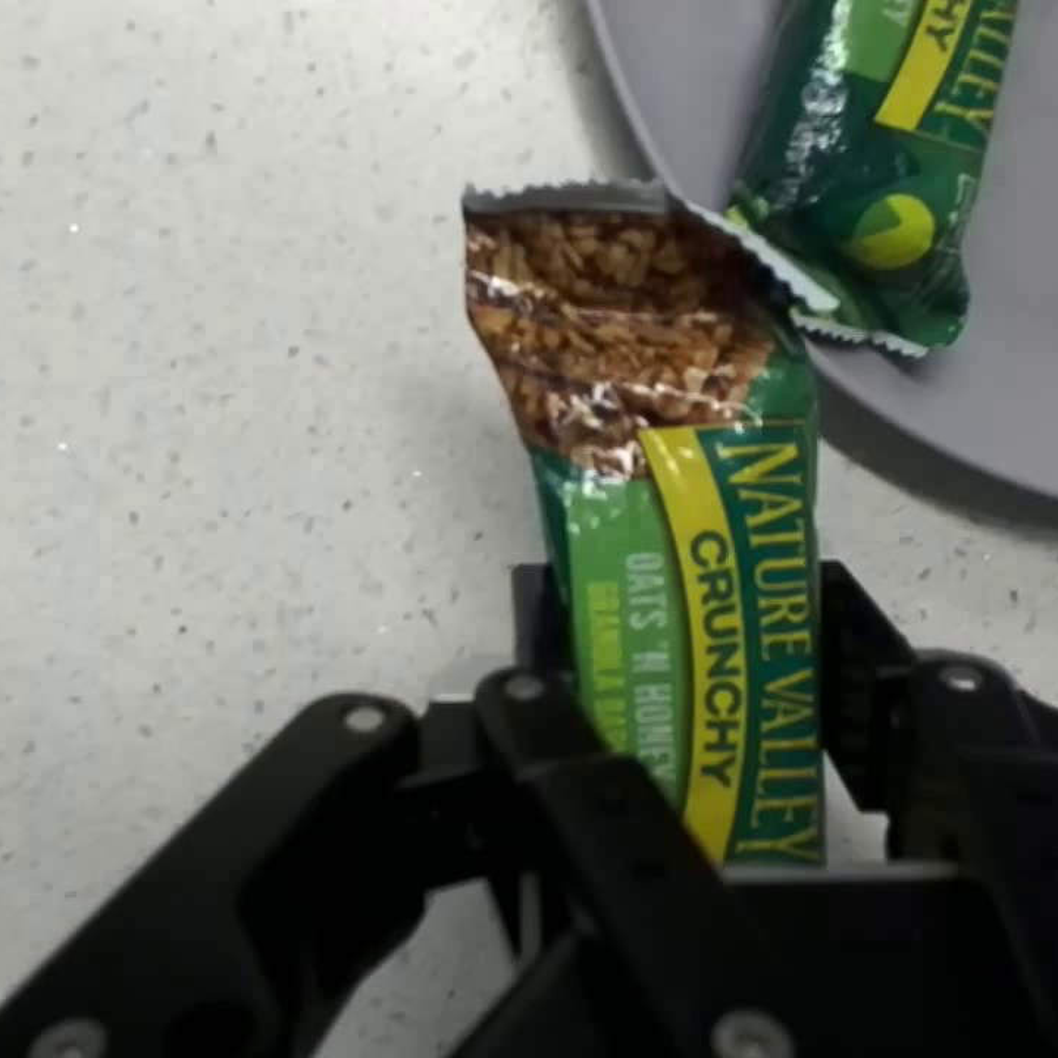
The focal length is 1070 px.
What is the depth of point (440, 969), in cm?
22.3
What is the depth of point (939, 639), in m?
0.222
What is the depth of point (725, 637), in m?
0.149
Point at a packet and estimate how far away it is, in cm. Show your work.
Pixel: (870, 127)
Opposite edges: (747, 143), (979, 181)
Apparent size = √((979 − 747)² + (181 − 143)²) = 235 px
Actual size ≈ 4.1 cm
Distance from the camera = focal length × actual size / apparent size = 1070 × 4.1 / 235 = 18.7 cm
